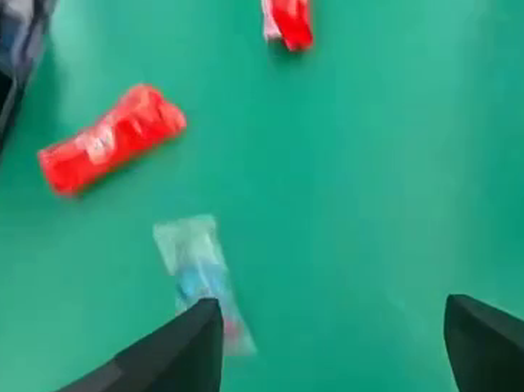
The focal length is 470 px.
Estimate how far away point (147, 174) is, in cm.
27.8
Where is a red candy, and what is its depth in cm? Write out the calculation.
Position in the image: (144, 119)
Endpoints: (44, 175), (168, 103)
Size in the image = √((168 - 44)² + (175 - 103)²) = 143 px
True size ≈ 8.3 cm
Depth = focal length × true size / size in the image = 470 × 8.3 / 143 = 27.3 cm
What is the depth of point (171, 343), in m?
0.079
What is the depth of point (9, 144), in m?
0.299
